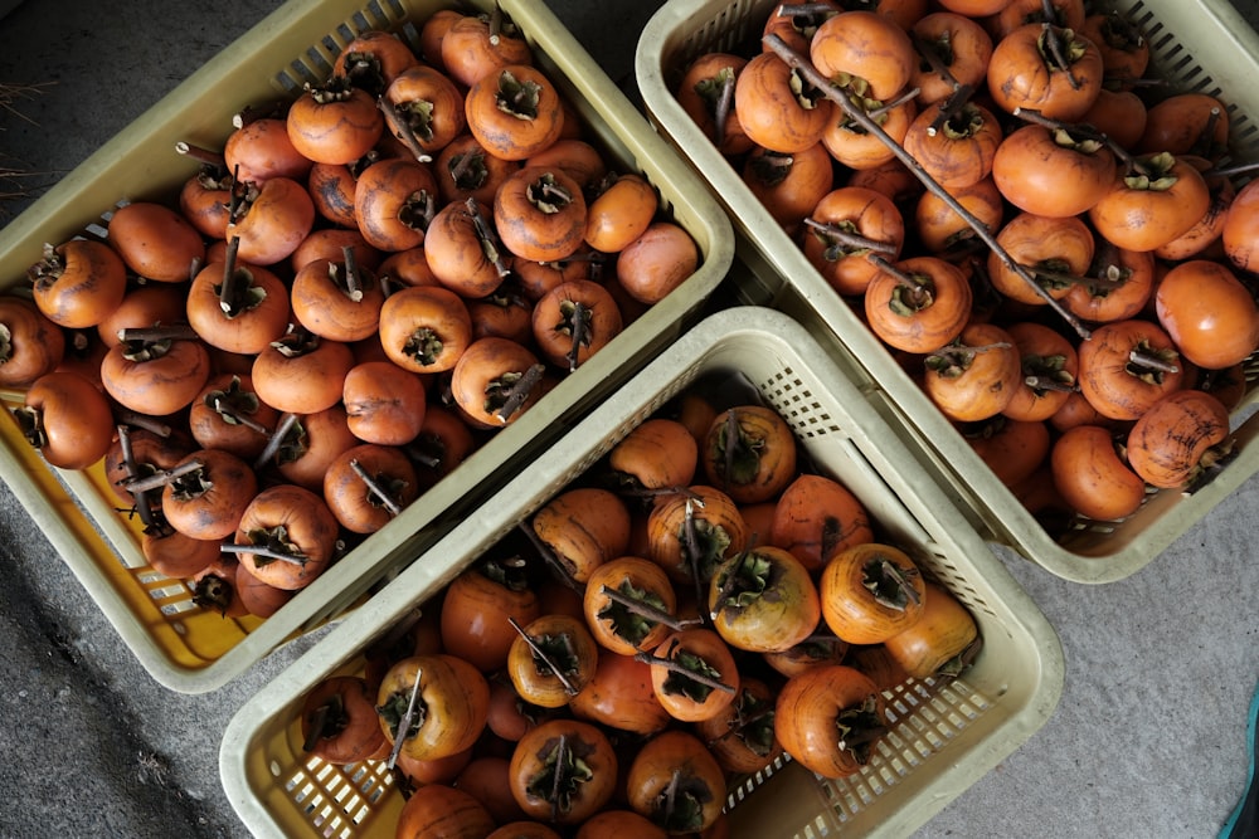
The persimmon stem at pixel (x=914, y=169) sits 71.9 cm from the camera.
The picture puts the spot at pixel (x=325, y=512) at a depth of 73.5 cm.
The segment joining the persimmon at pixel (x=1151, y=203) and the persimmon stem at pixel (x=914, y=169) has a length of 14.9 cm.
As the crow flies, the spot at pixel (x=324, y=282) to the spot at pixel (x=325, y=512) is 14.8 cm.
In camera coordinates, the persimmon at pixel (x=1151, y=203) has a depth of 71.8 cm.
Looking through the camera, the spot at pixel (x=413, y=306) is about 72.8 cm away.
